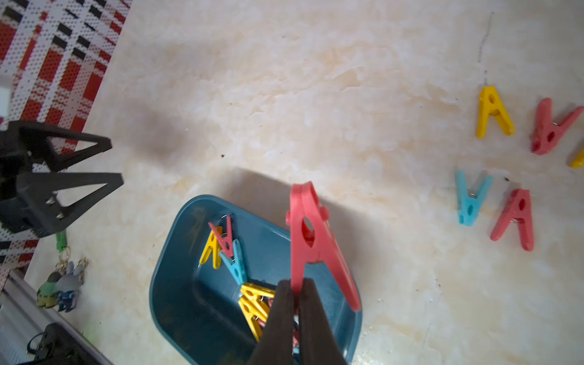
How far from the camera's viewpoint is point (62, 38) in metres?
0.470

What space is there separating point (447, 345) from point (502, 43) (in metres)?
0.328

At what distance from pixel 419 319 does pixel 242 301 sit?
21.1 centimetres

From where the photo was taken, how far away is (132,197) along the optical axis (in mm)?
396

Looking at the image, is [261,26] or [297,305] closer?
[297,305]

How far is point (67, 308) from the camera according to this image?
0.378m

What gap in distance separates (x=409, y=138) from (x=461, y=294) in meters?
0.170

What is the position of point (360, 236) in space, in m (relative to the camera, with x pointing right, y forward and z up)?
(0.085, 0.255, -0.066)

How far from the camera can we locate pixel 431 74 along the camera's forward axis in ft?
0.870

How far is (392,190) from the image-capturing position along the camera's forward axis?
253mm

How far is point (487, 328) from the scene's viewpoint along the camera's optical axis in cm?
20.2

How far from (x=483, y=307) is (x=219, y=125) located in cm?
41.4

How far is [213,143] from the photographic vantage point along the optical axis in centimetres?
35.8

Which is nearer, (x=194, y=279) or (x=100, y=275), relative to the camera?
(x=194, y=279)

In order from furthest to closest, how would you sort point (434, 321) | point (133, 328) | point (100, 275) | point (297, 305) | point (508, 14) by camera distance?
point (100, 275), point (133, 328), point (508, 14), point (434, 321), point (297, 305)

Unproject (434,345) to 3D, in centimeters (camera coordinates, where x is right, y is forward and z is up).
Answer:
(14.8, 21.3, -16.0)

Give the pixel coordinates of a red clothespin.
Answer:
(311,233)

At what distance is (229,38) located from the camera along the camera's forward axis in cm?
39.5
